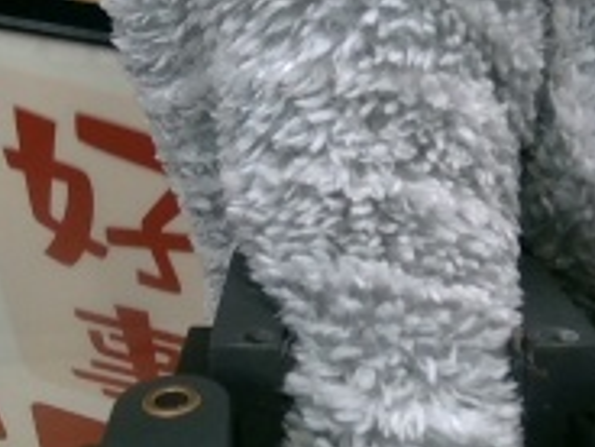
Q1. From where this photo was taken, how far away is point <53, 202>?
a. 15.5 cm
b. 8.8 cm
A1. a

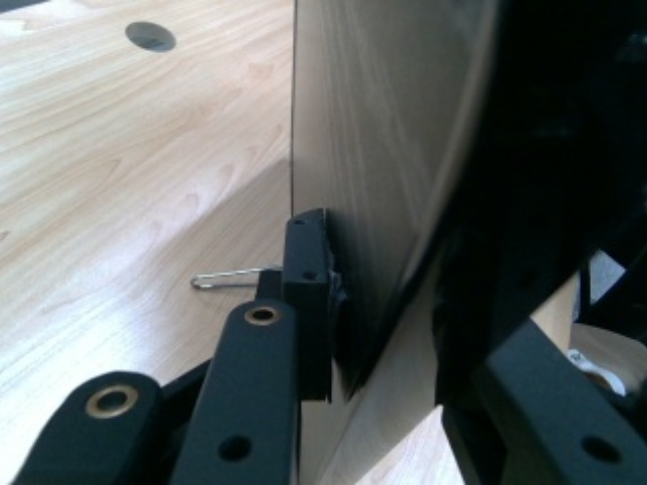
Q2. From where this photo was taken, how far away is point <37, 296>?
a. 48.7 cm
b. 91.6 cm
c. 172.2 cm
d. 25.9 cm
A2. d

